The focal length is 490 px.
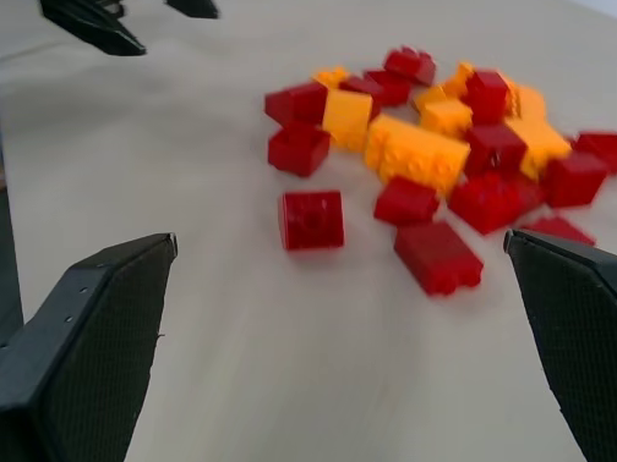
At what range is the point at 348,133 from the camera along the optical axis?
33.6 cm

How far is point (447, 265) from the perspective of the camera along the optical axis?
0.795 feet

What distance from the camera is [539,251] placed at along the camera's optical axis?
89mm

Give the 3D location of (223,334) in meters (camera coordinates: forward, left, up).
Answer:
(0.220, 0.038, -0.046)

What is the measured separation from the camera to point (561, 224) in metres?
0.275

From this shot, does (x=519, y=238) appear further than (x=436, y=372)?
No

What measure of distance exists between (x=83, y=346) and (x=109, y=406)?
0.013m

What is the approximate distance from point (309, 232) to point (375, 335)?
6.4 centimetres

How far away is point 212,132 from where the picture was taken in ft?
1.133

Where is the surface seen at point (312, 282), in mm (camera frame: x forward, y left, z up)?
(247, -2, -26)

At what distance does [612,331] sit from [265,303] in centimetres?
17.9

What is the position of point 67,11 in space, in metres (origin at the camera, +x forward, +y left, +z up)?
(0.302, 0.153, 0.140)

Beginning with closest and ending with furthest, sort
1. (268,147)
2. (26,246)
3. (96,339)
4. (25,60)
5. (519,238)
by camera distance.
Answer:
(96,339), (519,238), (26,246), (268,147), (25,60)

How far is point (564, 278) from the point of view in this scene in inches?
3.18

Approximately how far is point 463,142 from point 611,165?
10.6 centimetres

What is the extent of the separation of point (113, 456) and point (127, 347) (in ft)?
0.051

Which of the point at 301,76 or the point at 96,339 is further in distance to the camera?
the point at 301,76

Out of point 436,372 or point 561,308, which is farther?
point 436,372

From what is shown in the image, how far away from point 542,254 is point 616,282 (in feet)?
0.061

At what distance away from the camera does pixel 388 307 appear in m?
0.239

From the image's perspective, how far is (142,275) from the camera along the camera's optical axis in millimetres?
84

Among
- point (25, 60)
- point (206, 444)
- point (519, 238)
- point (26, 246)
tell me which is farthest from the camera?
point (25, 60)

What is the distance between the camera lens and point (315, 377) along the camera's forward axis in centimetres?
20.7
